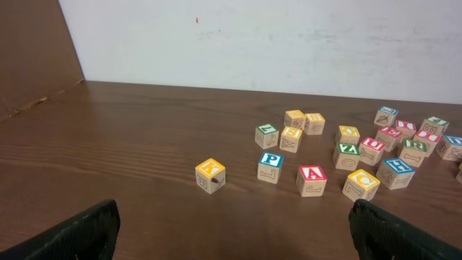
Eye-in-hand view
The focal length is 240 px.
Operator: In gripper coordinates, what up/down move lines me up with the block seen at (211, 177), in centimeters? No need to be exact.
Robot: It's 12 centimeters down.
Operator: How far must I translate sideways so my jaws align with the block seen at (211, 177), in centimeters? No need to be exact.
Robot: 3 centimeters to the left, roughly.
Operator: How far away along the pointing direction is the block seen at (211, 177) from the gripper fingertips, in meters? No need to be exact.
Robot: It's 0.17 meters.
